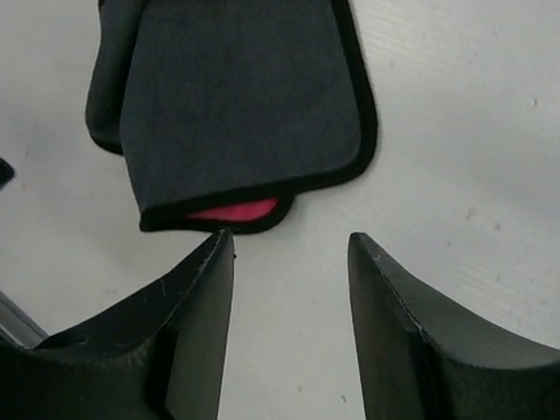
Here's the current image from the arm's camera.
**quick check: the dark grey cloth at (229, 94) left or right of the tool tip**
left

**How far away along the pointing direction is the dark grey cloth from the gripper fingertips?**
6.7 inches

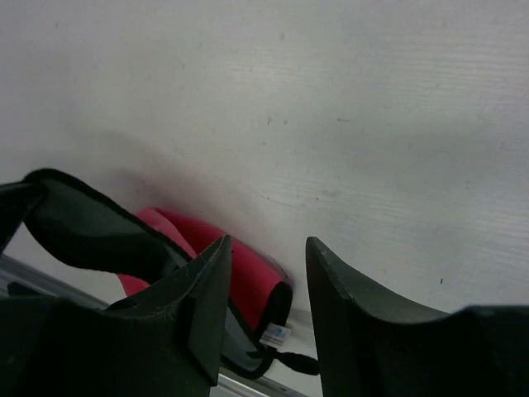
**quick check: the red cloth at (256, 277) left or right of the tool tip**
left

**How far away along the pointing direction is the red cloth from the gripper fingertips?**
2.3 inches

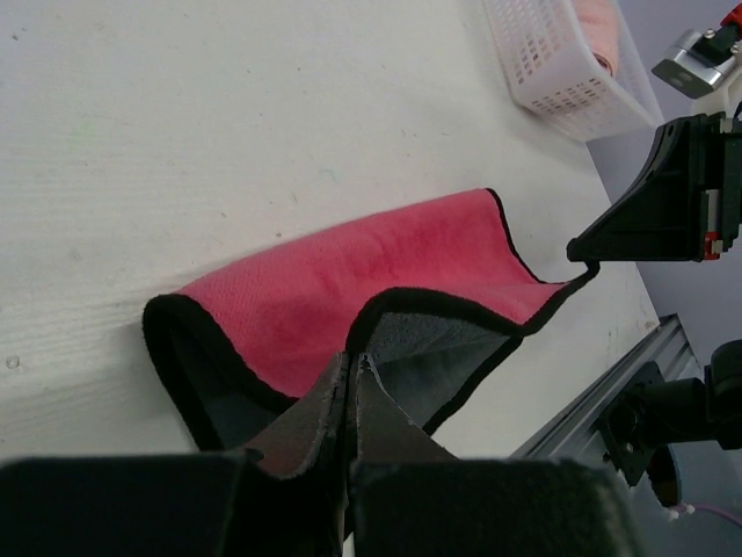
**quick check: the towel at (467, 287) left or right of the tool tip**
right

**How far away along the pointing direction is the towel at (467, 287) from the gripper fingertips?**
5.3 inches

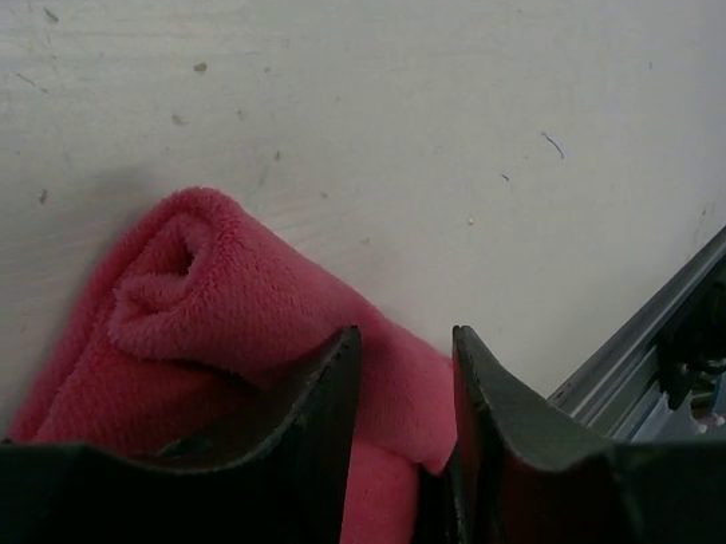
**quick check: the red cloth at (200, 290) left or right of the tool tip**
left

